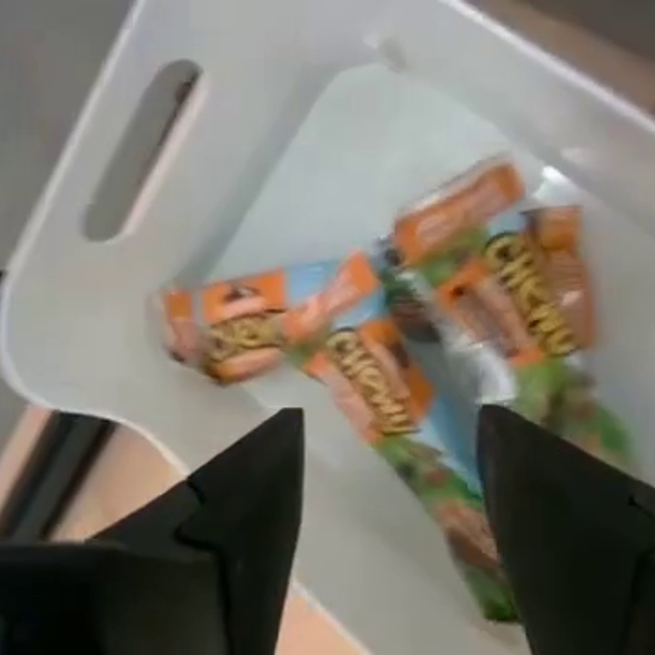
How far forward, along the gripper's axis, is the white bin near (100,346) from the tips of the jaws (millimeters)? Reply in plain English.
Ignoring sideways offset, the white bin near (100,346) is ahead of the fingertips along the gripper's pointing direction by 66 mm.
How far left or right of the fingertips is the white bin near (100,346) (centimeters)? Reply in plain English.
The side offset from the fingertips to the white bin near (100,346) works out to 8.1 cm to the left.
